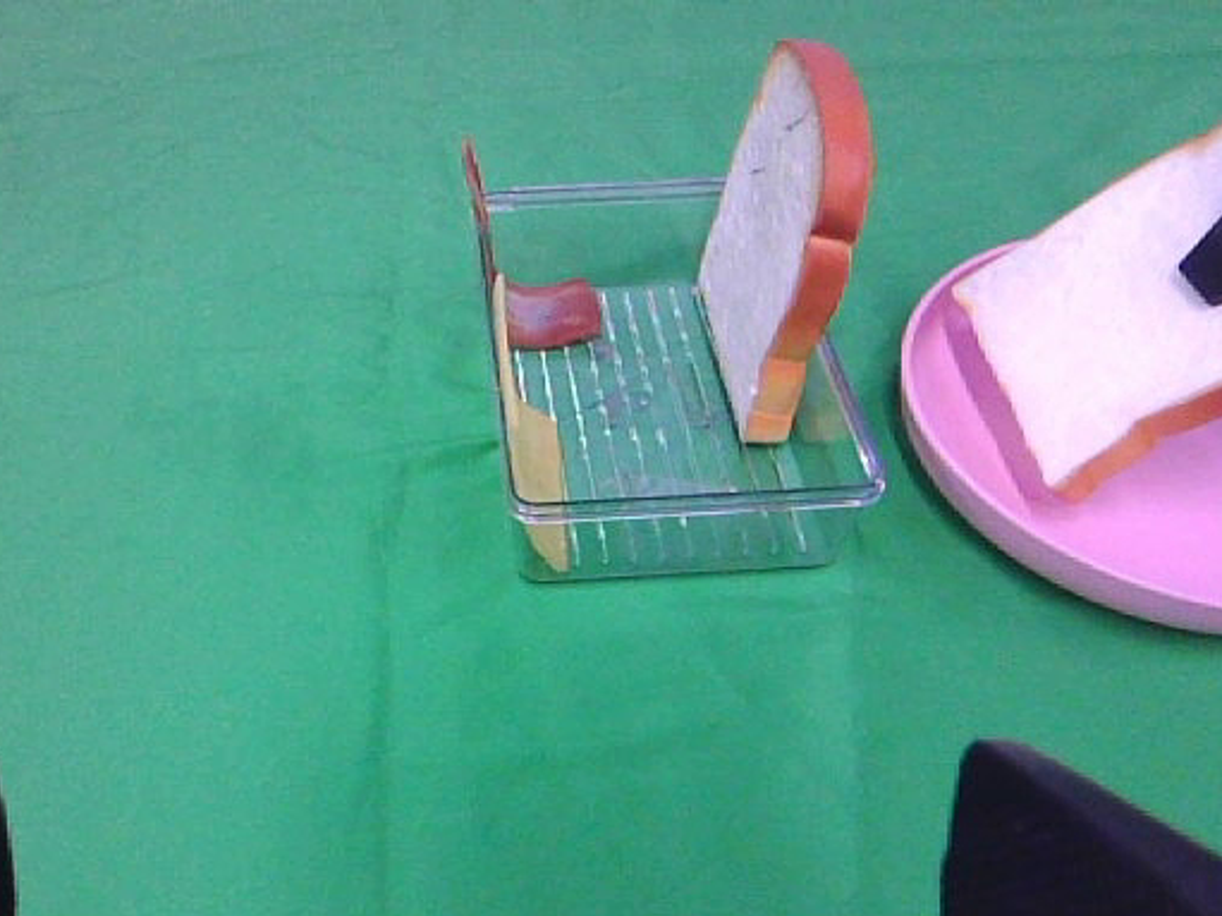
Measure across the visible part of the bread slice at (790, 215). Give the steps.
Physical size ≈ 13.9 cm
Edges: (732, 405), (841, 54)
Apparent size = sqrt((841 - 732)^2 + (405 - 54)^2) = 368 px
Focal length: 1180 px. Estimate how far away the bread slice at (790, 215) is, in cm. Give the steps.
Depth = focal length * physical size / apparent size = 1180 * 13.9 / 368 = 44.6 cm
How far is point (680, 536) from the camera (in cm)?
43.5
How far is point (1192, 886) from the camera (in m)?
0.09
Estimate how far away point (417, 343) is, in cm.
53.3
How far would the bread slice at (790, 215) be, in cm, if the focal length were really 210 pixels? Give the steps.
Depth = focal length * physical size / apparent size = 210 * 13.9 / 368 = 7.9 cm
